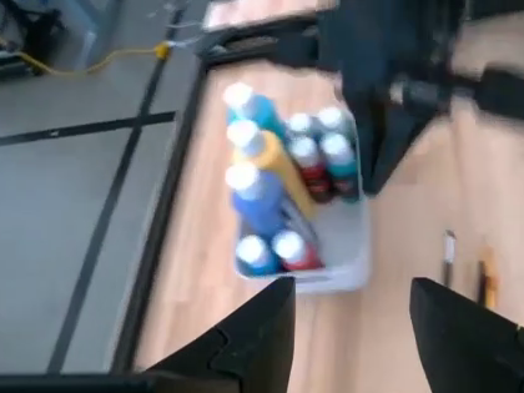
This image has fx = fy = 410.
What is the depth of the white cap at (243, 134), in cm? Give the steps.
Actual span ≈ 3.8 cm
Opposite edges: (232, 122), (261, 152)
Span in the image = √((261 − 232)² + (152 − 122)²) = 42 px
Distance = focal length × actual span / span in the image = 410 × 3.8 / 42 = 37.1 cm
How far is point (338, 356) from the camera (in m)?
0.426
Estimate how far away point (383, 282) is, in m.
0.448
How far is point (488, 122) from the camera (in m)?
0.502
